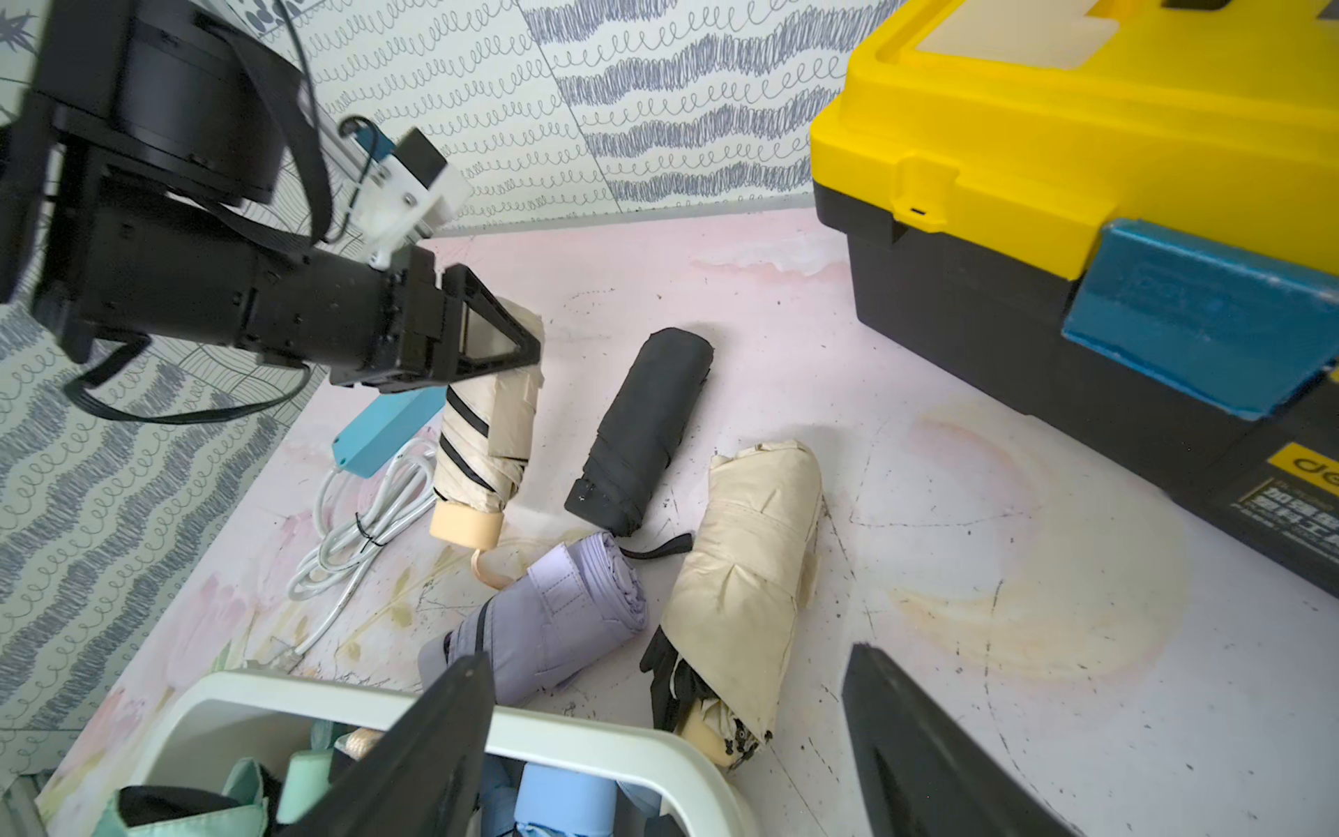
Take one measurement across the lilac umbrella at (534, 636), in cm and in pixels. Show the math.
True span: about 6.8 cm
Edges: (504, 589), (564, 682)
Span in the image = sqrt((564 - 504)^2 + (682 - 589)^2) = 111 px
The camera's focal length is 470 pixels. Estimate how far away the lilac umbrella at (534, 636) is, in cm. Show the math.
Depth = focal length * true span / span in the image = 470 * 6.8 / 111 = 28.8 cm
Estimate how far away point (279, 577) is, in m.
0.477
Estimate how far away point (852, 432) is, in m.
0.326
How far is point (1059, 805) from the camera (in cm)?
20.8
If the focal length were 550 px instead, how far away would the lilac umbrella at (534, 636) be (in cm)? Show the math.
Depth = focal length * true span / span in the image = 550 * 6.8 / 111 = 33.7 cm
